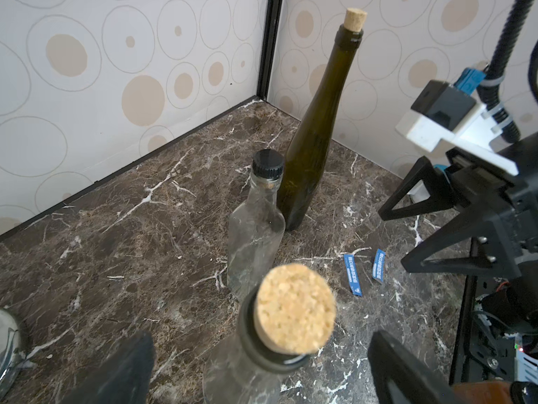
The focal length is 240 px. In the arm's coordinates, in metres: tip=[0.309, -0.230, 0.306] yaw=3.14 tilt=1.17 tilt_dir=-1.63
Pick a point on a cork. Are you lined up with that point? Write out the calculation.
Cork: at (295, 304)
Spot straight below the gripper: (261, 342)
Error right in the picture ≈ 0.004 m
Error up in the picture ≈ 0.000 m
Picture right, in the arm's axes = (cos(yaw), sin(yaw)) = (cos(3.14), sin(3.14)) = (-1.000, 0.002)
Picture up, in the arm's axes = (-sin(yaw), cos(yaw)) = (-0.002, -1.000)
Move = error right × picture right + error up × picture up = 0.004 × (-1.000, 0.002) + 0.000 × (-0.002, -1.000) = (-0.004, 0.000) m
Target = tip + move = (0.309, -0.230) + (-0.004, 0.000) = (0.305, -0.230) m
Distance to move = √((-0.004)² + 0.000²) = 0.004 m
Lined up (within 0.02 m)? 0.004 < 0.02, so yes
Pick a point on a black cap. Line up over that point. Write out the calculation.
Black cap: at (267, 161)
Spot straight below the gripper: (261, 342)
Error right in the picture ≈ 0.009 m
Error up in the picture ≈ 0.138 m
Picture right, in the arm's axes = (cos(yaw), sin(yaw)) = (cos(3.14), sin(3.14)) = (-1.000, 0.002)
Picture up, in the arm's axes = (-sin(yaw), cos(yaw)) = (-0.002, -1.000)
Move = error right × picture right + error up × picture up = 0.009 × (-1.000, 0.002) + 0.138 × (-0.002, -1.000) = (-0.009, -0.138) m
Target = tip + move = (0.309, -0.230) + (-0.009, -0.138) = (0.300, -0.368) m
Distance to move = √((-0.009)² + (-0.138)²) = 0.138 m
Already lined up (within 0.02 m)? 0.138 ≥ 0.02, so no
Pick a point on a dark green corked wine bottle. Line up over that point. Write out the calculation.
Dark green corked wine bottle: at (309, 146)
Spot straight below the gripper: (261, 342)
Error right in the picture ≈ 0.086 m
Error up in the picture ≈ 0.269 m
Picture right, in the arm's axes = (cos(yaw), sin(yaw)) = (cos(3.14), sin(3.14)) = (-1.000, 0.002)
Picture up, in the arm's axes = (-sin(yaw), cos(yaw)) = (-0.002, -1.000)
Move = error right × picture right + error up × picture up = 0.086 × (-1.000, 0.002) + 0.269 × (-0.002, -1.000) = (-0.087, -0.269) m
Target = tip + move = (0.309, -0.230) + (-0.087, -0.269) = (0.222, -0.499) m
Distance to move = √((-0.087)² + (-0.269)²) = 0.283 m
Already lined up (within 0.02 m)? 0.283 ≥ 0.02, so no
